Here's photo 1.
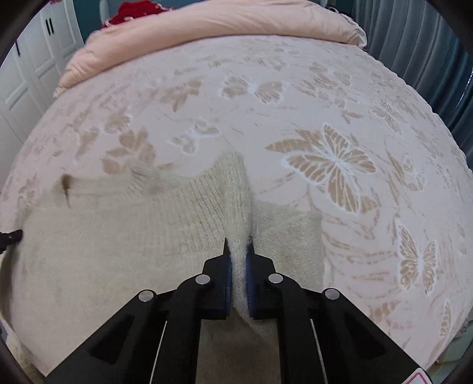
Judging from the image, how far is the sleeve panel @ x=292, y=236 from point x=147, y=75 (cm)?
50.5 centimeters

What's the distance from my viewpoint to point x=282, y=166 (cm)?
19.5 centimeters

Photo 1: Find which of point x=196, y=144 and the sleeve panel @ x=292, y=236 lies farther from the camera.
Point x=196, y=144

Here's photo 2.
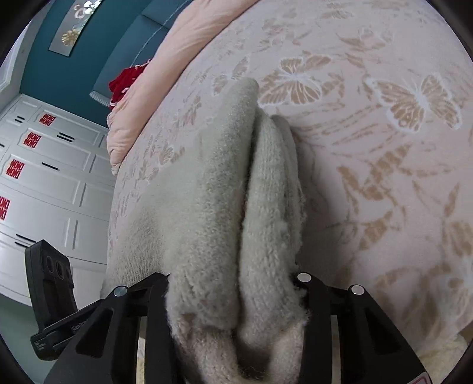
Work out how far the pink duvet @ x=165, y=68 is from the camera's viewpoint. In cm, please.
67.1 centimeters

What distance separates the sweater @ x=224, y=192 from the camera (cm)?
9.6 centimeters

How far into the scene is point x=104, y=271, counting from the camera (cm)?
106.8 centimeters

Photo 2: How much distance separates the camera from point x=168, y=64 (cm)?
66.2 centimeters

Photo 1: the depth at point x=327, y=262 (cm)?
14.2 centimeters

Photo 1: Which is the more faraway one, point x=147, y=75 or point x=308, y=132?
Point x=147, y=75

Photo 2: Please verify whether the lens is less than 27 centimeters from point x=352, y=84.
Yes

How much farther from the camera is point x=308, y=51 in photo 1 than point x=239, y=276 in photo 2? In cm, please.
38.4 centimeters

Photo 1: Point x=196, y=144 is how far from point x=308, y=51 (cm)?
61.2 centimeters

